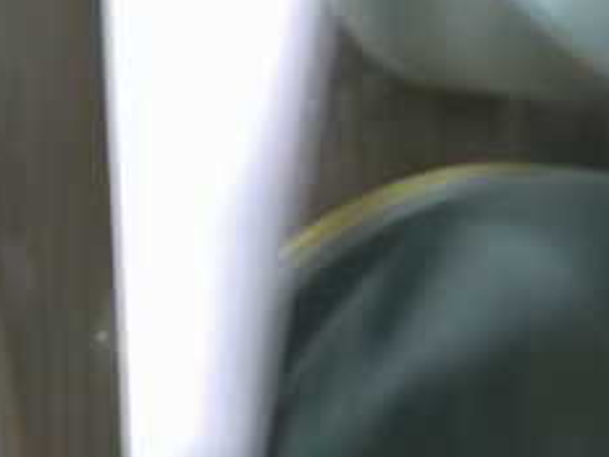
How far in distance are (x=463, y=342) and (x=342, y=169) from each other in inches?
1.79

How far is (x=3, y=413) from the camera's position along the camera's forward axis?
181 millimetres

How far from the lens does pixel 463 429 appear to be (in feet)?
0.621

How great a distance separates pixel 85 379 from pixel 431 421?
7.6 cm

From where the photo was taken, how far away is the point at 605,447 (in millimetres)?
189

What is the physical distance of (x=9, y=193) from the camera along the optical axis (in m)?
0.175

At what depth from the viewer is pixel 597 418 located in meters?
0.189

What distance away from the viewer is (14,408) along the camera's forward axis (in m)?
0.181

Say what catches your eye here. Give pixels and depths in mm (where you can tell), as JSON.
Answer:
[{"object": "grey-green bowl", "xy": [589, 450], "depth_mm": 190}, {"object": "pale pink-white utensil", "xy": [208, 158]}]

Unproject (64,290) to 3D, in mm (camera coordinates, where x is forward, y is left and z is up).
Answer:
(181, 53, -14)

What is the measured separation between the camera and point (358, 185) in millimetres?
195

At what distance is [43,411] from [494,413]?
0.323 ft

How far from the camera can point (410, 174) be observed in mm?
197

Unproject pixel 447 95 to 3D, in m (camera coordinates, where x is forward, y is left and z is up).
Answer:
(0.199, -0.031, 0.030)
